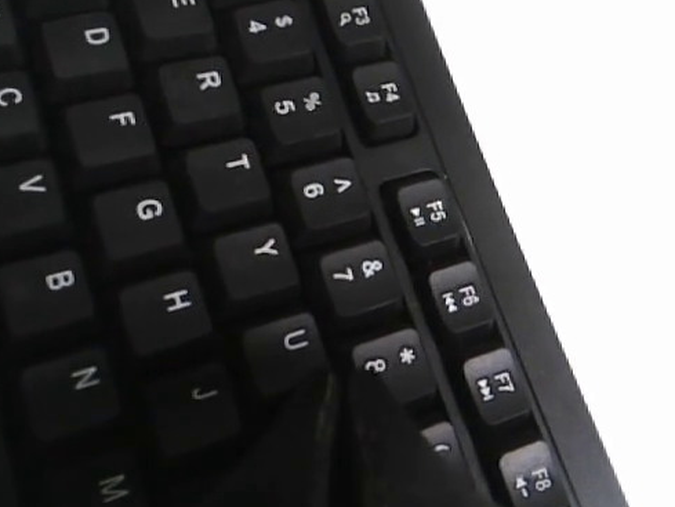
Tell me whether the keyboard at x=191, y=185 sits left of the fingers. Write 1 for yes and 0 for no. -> 1
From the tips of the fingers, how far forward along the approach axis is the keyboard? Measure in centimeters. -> 3.1
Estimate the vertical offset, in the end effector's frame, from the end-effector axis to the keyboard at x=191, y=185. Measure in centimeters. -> up 4.1
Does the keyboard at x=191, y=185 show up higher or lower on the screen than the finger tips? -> higher
